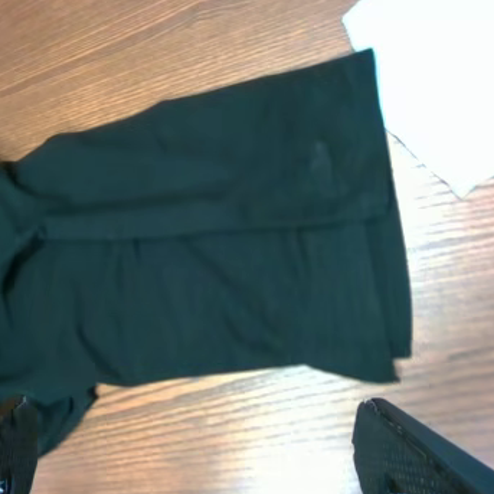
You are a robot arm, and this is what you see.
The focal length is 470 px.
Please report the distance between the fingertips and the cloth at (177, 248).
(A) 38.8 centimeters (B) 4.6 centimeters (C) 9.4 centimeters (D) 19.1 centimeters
(A) 38.8 centimeters
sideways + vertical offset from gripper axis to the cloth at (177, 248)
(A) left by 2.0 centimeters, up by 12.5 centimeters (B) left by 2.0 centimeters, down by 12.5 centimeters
(B) left by 2.0 centimeters, down by 12.5 centimeters
